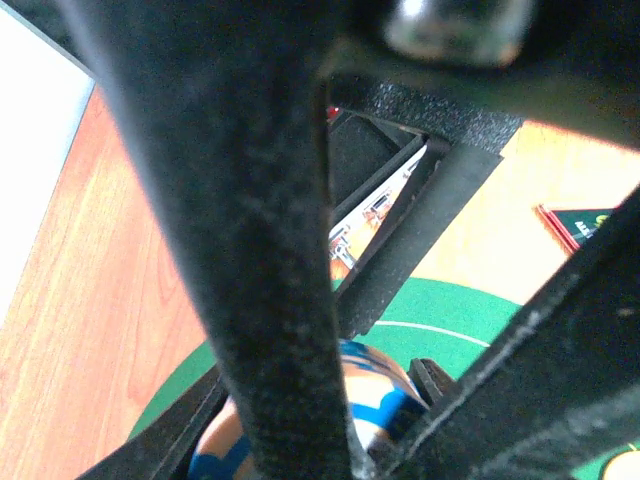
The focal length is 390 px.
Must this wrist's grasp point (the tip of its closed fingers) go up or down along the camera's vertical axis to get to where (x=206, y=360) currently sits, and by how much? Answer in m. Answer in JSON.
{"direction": "down", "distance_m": 0.070}

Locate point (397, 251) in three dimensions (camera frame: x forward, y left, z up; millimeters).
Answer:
(94, -19, -2)

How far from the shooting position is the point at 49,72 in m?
0.456

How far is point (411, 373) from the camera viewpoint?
0.088 metres

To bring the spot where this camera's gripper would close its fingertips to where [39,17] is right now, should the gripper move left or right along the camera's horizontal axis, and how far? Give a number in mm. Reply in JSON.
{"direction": "left", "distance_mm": 188}

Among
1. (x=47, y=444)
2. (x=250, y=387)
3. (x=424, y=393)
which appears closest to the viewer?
(x=250, y=387)

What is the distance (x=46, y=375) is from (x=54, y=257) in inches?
4.94

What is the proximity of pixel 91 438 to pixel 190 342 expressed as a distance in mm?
130

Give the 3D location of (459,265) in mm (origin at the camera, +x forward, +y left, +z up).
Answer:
(306, -112, -19)

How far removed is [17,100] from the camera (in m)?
0.426

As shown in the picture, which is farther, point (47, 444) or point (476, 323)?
point (47, 444)

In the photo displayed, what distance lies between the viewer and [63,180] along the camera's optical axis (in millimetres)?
459

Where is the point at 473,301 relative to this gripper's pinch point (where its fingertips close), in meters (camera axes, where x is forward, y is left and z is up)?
(0.199, -0.117, -0.011)

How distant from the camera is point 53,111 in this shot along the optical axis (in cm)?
46.6

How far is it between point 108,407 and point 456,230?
0.351 metres

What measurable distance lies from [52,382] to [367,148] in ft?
1.257

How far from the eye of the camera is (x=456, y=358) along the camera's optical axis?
0.941 feet

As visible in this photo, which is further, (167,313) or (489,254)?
(167,313)

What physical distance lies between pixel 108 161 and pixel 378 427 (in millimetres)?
473

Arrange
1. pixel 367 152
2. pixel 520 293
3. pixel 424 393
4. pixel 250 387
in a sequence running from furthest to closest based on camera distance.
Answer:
pixel 367 152, pixel 520 293, pixel 424 393, pixel 250 387

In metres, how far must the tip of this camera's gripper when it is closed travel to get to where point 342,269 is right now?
0.231

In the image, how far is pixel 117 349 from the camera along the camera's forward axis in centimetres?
37.6

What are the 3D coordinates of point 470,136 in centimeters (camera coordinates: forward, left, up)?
(8.8, -3.5, 2.4)

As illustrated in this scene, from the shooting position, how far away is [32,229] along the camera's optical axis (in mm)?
457

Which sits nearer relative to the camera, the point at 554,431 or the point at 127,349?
the point at 554,431

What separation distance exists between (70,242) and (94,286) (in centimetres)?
6.7

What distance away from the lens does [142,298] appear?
1.256 ft
